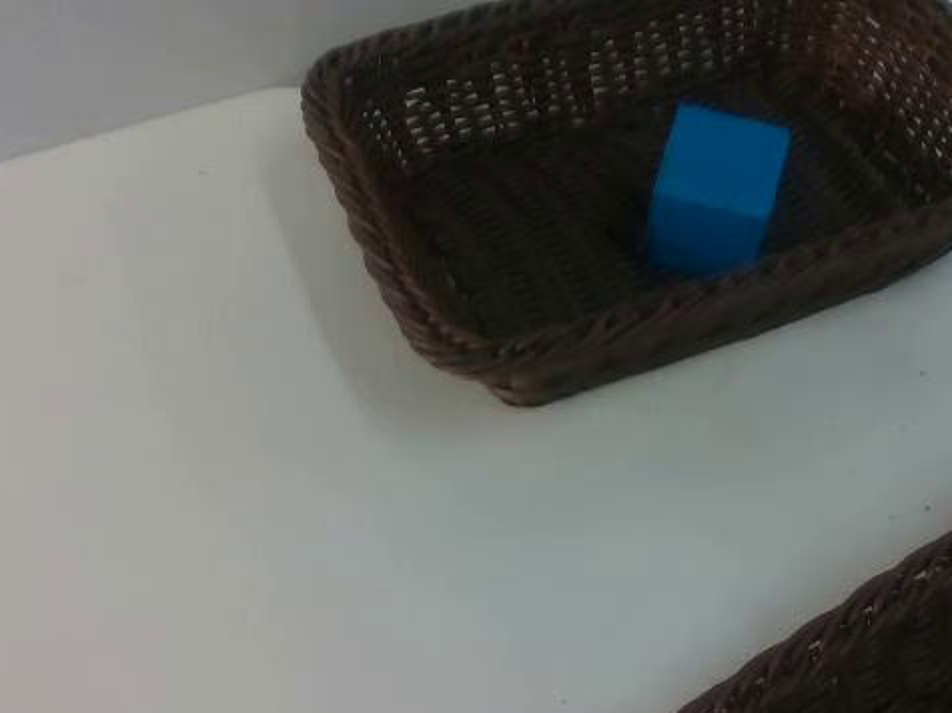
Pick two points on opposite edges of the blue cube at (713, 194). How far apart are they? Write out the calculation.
True size ≈ 4.9 cm
Edges: (656, 181), (773, 209)
Size in pixels = √((773 - 656)² + (209 - 181)²) = 120 px
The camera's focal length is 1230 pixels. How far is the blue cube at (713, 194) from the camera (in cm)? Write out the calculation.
Distance from the camera = focal length × true size / size in pixels = 1230 × 4.9 / 120 = 50.2 cm
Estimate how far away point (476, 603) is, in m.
0.475
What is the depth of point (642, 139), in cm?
59.5
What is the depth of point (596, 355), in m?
0.466
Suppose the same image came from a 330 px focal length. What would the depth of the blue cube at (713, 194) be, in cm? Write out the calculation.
Distance from the camera = focal length × true size / size in pixels = 330 × 4.9 / 120 = 13.5 cm
